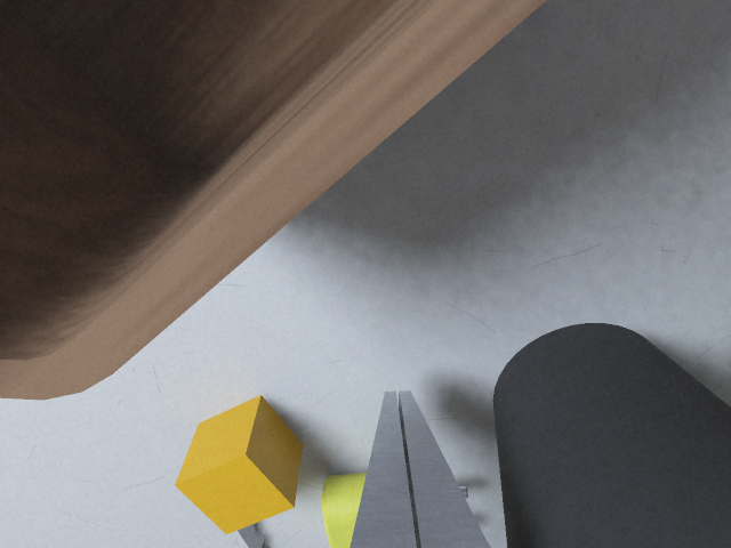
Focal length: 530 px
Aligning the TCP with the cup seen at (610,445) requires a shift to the right.
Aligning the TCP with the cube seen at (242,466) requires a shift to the left.
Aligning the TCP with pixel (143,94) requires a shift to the left.
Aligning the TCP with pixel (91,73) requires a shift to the left.
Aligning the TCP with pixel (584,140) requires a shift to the right.
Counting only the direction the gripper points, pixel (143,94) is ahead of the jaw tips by 1.8 cm.
